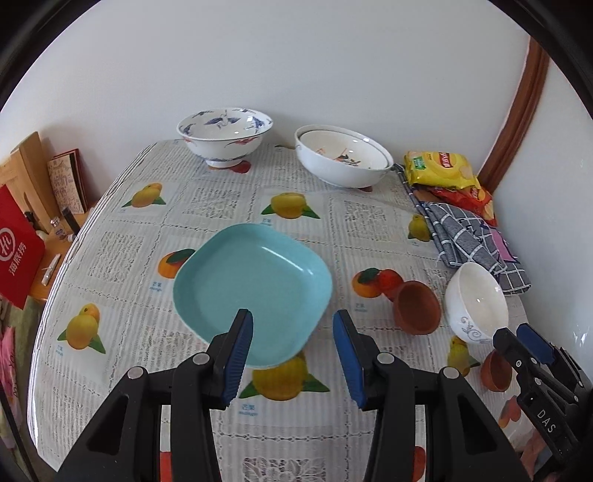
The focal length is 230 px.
- Which is farther away in this picture, the tablecloth at x=208, y=207 or the spot at x=292, y=81?
- Seen from the camera, of the tablecloth at x=208, y=207 and the spot at x=292, y=81 the further one is the spot at x=292, y=81.
- Depth to the spot at x=360, y=151, please.
- The spot at x=360, y=151 appears at a camera distance of 44.9cm.
- Let me know the depth of the spot at x=242, y=265.
- In this image, the depth of the spot at x=242, y=265 is roughly 25.7cm.
- what depth is the spot at x=110, y=160 at
- The spot at x=110, y=160 sits 45.4cm from the camera.
- Could you figure out which of the spot at x=246, y=88 and the spot at x=472, y=258 is farther away?
- Of the spot at x=246, y=88 and the spot at x=472, y=258, the one with the larger depth is the spot at x=246, y=88.
